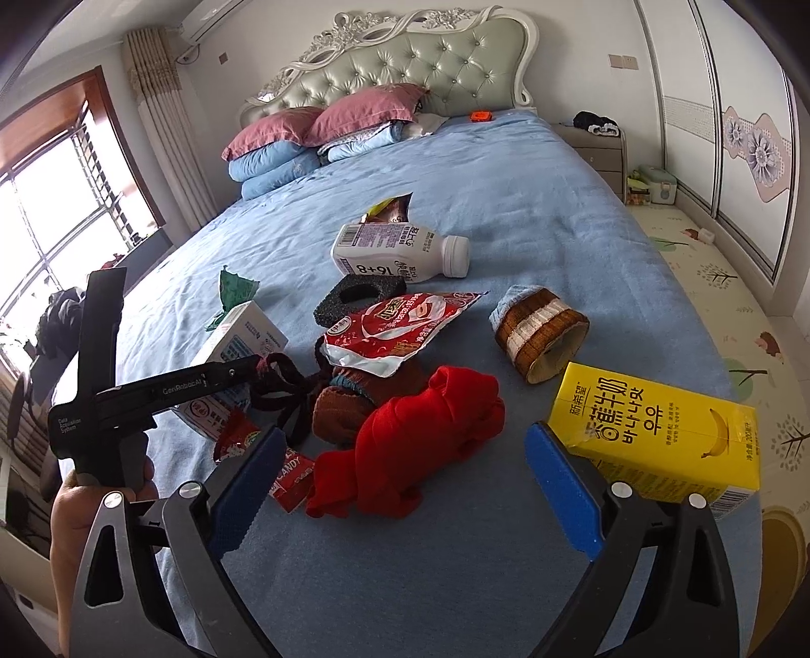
Question: Depth reading at the brown striped sock roll, in centimeters?
Answer: 16.4

Question: How far into the scene is the small red candy wrapper, counting from the camera, in centimeters?
Answer: 14.9

Question: What's the minimum gripper opening that fits around the white bottle, in centimeters?
Answer: 5.3

